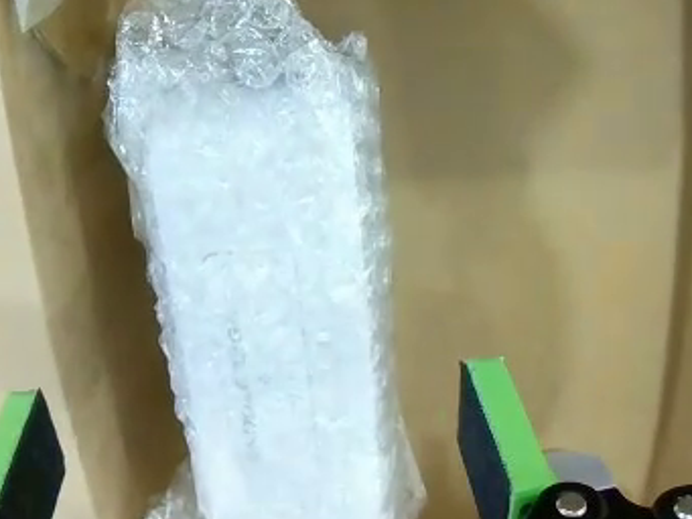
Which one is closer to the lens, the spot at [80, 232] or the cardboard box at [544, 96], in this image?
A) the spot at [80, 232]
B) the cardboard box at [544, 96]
A) the spot at [80, 232]
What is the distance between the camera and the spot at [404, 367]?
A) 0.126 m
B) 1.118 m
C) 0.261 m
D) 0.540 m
C) 0.261 m
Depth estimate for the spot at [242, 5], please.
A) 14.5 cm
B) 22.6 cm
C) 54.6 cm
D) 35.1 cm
A) 14.5 cm
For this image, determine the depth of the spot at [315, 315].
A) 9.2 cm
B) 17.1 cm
B) 17.1 cm
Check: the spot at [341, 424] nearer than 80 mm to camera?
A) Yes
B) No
B) No
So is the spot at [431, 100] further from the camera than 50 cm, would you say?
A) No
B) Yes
A) No
